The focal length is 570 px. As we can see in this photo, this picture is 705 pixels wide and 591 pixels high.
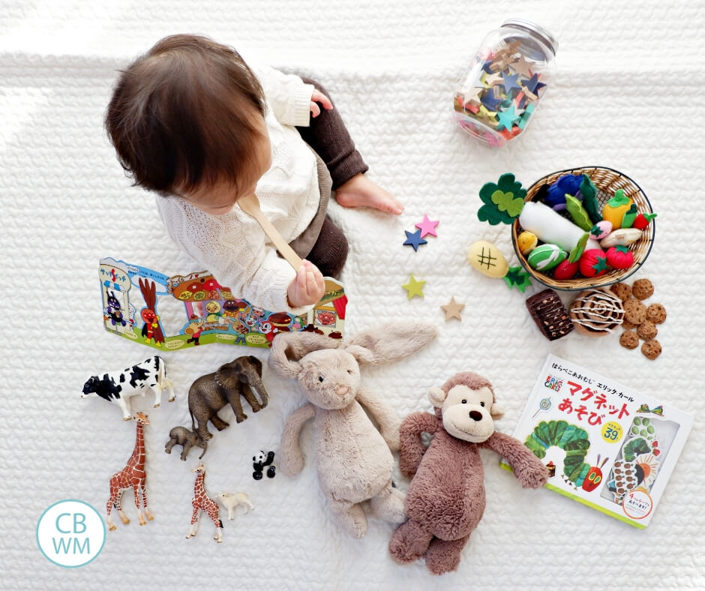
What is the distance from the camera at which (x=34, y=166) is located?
3.40ft

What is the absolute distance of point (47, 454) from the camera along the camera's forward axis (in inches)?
39.5

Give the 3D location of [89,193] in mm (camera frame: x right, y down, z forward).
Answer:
(-473, -184, 1028)

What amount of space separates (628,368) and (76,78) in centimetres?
112

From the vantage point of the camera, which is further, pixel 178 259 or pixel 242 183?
pixel 178 259

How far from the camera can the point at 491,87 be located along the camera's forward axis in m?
0.99

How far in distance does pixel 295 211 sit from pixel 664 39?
0.75m

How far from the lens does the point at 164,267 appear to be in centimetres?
102

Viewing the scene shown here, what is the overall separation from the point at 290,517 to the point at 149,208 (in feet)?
1.97

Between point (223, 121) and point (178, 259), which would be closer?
point (223, 121)

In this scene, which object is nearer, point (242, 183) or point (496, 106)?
point (242, 183)

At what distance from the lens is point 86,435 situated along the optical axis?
1003mm

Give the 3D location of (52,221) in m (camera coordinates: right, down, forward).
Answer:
(-0.54, -0.13, 1.03)

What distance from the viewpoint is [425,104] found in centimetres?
105

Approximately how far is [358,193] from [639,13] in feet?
2.00

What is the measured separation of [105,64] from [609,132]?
92 cm

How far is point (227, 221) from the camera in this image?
762 millimetres

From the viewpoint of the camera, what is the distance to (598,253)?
0.94 m

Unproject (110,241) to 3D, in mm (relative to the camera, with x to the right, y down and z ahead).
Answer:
(-432, -96, 1022)

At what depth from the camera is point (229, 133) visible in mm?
603

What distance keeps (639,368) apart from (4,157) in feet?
3.94
